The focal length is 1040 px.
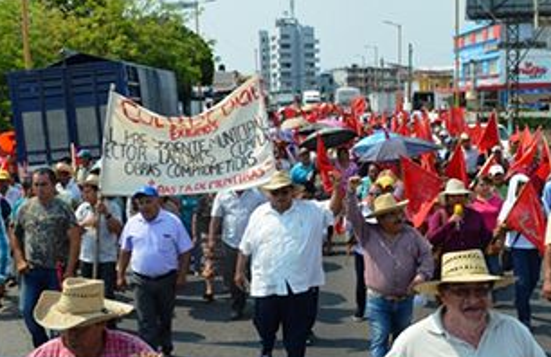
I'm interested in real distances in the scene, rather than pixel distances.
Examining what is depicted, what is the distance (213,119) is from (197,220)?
11.8ft

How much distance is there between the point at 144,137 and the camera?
8434 millimetres

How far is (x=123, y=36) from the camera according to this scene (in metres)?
43.3

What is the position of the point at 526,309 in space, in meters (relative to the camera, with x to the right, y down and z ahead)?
(2.28, 1.18, 9.32)

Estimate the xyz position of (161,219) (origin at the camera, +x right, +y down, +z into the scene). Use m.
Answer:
(-0.91, 0.32, 8.26)

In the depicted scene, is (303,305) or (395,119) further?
(395,119)

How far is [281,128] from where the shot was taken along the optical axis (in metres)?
25.8

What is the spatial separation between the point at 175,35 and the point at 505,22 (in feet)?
54.6

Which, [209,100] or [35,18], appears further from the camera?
[209,100]

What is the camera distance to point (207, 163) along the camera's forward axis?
8653 mm

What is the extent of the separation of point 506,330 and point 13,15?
30.7m

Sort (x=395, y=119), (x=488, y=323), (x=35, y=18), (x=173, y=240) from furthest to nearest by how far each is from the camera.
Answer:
(x=35, y=18), (x=395, y=119), (x=173, y=240), (x=488, y=323)

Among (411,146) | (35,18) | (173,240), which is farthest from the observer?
(35,18)

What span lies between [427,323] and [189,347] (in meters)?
5.09

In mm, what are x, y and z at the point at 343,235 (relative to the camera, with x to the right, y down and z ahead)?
(1105, 928, 16900)

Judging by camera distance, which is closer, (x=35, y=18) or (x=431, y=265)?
(x=431, y=265)

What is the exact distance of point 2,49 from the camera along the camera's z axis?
29.9 metres

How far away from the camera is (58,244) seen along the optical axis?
810 cm

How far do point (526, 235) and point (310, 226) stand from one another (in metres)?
2.80

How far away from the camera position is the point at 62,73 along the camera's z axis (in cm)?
1664

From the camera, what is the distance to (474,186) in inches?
432

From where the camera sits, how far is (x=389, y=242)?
6.80 m

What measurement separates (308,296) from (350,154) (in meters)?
9.06
